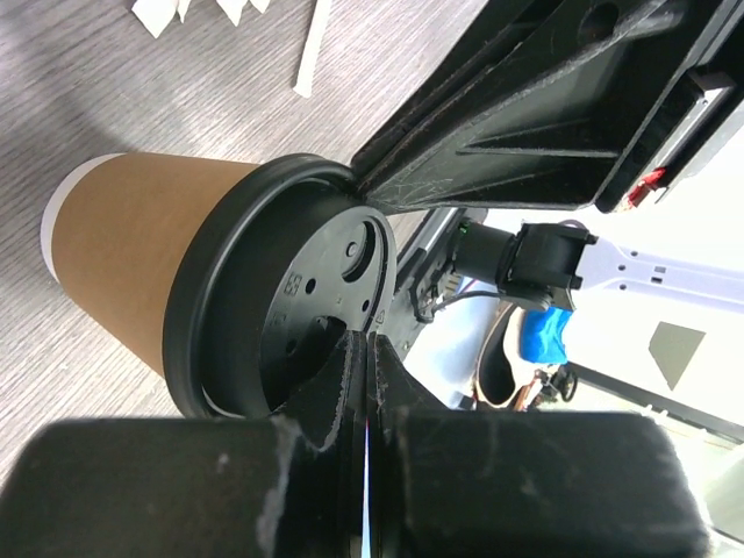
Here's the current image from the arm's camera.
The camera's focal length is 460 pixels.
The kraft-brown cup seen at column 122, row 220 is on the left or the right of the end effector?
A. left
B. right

A

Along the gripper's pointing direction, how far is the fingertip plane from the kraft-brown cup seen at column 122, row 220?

0.5 in.

